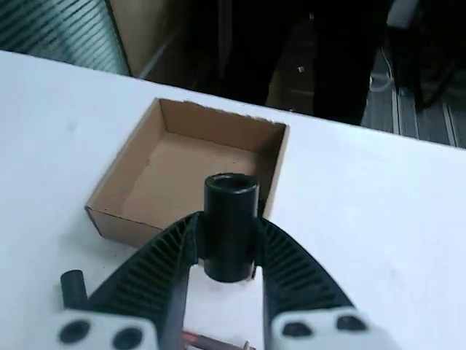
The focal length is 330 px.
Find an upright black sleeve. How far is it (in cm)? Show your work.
Pixel: (231, 227)
Edge pixels: (225, 282), (233, 173)
Apparent size = √((233 - 225)² + (282 - 173)²) = 109 px
True size ≈ 4.7 cm
Distance from the camera = focal length · true size / apparent size = 330 · 4.7 / 109 = 14.2 cm
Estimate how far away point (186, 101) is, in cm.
35.6
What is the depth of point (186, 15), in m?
1.42
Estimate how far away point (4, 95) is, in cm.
43.3
